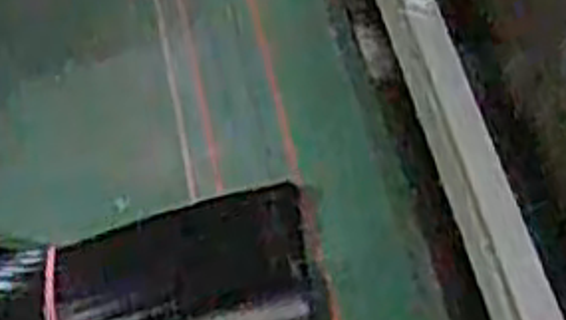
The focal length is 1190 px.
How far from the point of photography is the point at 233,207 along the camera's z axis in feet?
2.046

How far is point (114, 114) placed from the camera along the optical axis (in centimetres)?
74.7

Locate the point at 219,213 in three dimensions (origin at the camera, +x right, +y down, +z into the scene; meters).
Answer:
(-0.033, 0.028, 0.621)

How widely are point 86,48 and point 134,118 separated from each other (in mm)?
64

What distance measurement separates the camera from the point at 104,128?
75.0 cm

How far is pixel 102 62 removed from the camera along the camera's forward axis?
71.8cm

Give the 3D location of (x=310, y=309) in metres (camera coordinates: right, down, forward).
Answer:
(0.014, 0.077, 0.616)

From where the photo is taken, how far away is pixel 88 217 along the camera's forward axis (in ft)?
2.562

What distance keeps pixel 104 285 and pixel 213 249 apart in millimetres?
59

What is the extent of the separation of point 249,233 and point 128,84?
6.45 inches

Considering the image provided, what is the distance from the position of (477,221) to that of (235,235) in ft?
0.476

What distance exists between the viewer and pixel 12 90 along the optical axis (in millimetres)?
707

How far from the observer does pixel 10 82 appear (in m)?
0.703

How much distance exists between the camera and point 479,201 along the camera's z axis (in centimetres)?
66.9

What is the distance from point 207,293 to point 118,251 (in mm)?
51

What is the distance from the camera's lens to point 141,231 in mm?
612

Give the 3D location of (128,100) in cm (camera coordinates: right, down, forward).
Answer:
(-9.7, -3.7, 74.3)
